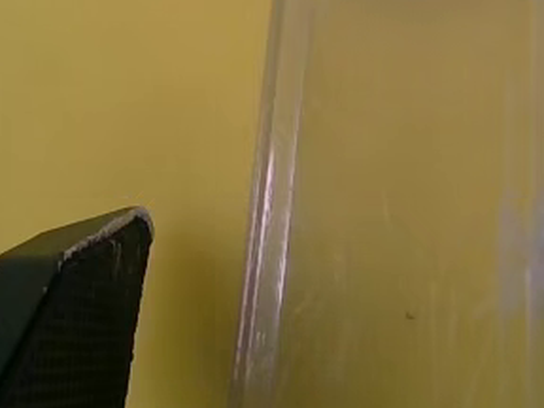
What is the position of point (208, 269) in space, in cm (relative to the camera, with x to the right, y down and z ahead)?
(-0.9, 0.9, 10.5)

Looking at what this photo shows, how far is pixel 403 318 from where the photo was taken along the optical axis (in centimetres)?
10.0

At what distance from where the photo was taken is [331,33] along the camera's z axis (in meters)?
0.111

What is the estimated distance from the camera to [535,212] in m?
0.099

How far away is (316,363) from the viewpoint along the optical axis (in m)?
0.100

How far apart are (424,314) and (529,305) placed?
14 mm

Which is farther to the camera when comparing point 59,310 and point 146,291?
point 146,291

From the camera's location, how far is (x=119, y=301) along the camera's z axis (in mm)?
88

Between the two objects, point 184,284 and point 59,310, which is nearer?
point 59,310

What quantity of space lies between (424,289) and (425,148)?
0.020 meters

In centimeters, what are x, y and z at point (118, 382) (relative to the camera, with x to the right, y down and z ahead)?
(-1.7, 2.0, 8.6)

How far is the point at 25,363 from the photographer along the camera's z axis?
6.5cm

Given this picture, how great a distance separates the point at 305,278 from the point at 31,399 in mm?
45

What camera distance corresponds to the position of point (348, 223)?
104 millimetres

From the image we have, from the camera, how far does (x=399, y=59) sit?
109 mm

